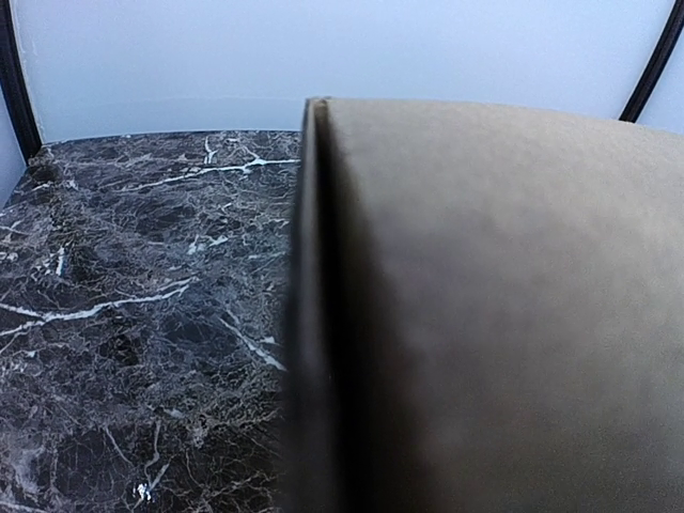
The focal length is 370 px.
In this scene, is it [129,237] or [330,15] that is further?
[330,15]

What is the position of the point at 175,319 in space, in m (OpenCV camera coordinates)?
(-0.136, 0.053, 0.296)

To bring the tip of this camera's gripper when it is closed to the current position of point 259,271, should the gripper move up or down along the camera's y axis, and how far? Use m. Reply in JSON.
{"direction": "up", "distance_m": 0.041}

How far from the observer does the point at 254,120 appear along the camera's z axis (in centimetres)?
53.5

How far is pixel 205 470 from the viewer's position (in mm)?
218

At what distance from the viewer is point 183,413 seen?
243mm

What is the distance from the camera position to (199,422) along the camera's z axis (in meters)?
0.24

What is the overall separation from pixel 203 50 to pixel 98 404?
1.491 feet

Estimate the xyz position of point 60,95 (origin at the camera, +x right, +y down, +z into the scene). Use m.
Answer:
(-0.419, -0.250, 0.418)

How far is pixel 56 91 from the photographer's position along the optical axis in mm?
410

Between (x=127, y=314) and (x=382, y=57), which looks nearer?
(x=127, y=314)

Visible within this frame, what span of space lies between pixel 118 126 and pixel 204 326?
398 mm

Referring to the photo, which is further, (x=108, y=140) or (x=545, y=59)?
(x=545, y=59)

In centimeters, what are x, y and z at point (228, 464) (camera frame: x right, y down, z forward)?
(-7.4, 14.6, 22.5)

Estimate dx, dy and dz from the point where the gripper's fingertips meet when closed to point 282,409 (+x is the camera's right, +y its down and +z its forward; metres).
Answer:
(-0.037, 0.052, 0.147)

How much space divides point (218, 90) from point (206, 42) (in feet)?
0.26

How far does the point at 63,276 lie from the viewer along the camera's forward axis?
298mm

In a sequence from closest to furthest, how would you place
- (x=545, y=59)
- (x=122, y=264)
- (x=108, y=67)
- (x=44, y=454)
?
(x=44, y=454) < (x=122, y=264) < (x=108, y=67) < (x=545, y=59)

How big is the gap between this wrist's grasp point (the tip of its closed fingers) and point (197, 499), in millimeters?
184

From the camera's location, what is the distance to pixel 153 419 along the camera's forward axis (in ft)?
0.77

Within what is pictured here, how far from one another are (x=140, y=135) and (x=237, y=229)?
10.19 inches

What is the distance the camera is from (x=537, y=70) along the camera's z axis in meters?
0.54

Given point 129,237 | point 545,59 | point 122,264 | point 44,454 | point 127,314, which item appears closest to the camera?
point 44,454

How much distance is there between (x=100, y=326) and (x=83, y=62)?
0.40 metres

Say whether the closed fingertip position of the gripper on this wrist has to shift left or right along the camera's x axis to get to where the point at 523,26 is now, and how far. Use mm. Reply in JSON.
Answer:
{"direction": "right", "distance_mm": 317}

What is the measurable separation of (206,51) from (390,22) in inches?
10.53

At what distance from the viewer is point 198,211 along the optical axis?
38.6cm
